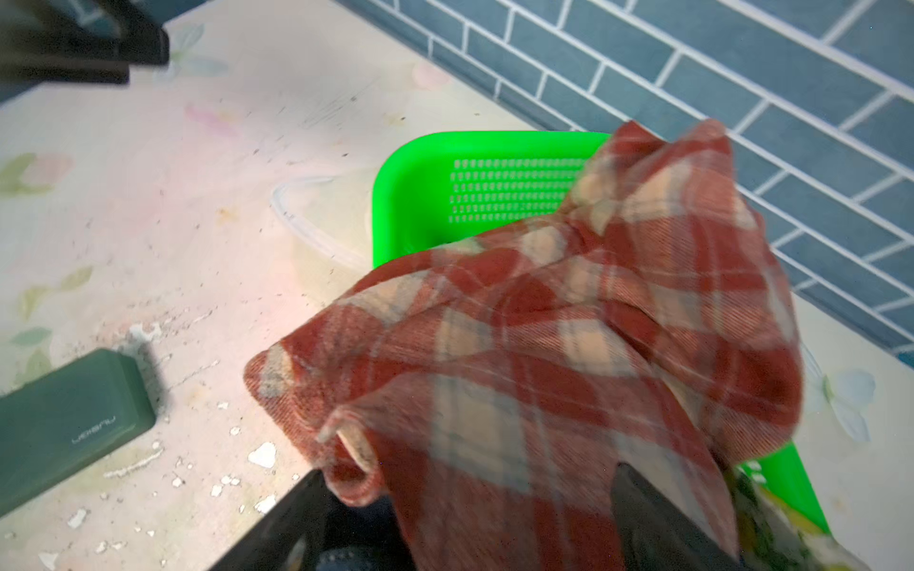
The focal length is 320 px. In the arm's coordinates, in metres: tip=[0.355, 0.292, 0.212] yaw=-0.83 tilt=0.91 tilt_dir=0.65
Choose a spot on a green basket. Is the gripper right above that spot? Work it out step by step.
Green basket: pixel (458, 183)
Where the gripper would land: (435, 463)
Offset right in the picture ≈ 0.012 m
Offset up in the picture ≈ 0.218 m
Picture right, in the arm's axes = (cos(yaw), sin(yaw)) = (cos(-0.83), sin(-0.83)) = (0.675, -0.738)
Picture up, in the arm's axes = (-sin(yaw), cos(yaw)) = (0.738, 0.675)
Move = offset right × picture right + offset up × picture up = 0.012 × (0.675, -0.738) + 0.218 × (0.738, 0.675) = (0.169, 0.138) m
Target = tip + move = (0.355, 0.292) + (0.169, 0.138) = (0.524, 0.430) m
Distance to move = √(0.169² + 0.138²) = 0.218 m
Lined up (within 0.02 m)? 0.218 ≥ 0.02, so no
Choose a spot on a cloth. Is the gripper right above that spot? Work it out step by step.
Cloth: pixel (585, 339)
Where the gripper would land: (435, 463)
Offset right in the picture ≈ 0.086 m
Offset up in the picture ≈ 0.065 m
Picture right, in the arm's axes = (cos(yaw), sin(yaw)) = (cos(-0.83), sin(-0.83)) = (0.675, -0.738)
Picture up, in the arm's axes = (-sin(yaw), cos(yaw)) = (0.738, 0.675)
Move = offset right × picture right + offset up × picture up = 0.086 × (0.675, -0.738) + 0.065 × (0.738, 0.675) = (0.106, -0.020) m
Target = tip + move = (0.355, 0.292) + (0.106, -0.020) = (0.461, 0.272) m
Distance to move = √(0.106² + (-0.020)²) = 0.108 m
Lined up (within 0.02 m)? 0.108 ≥ 0.02, so no
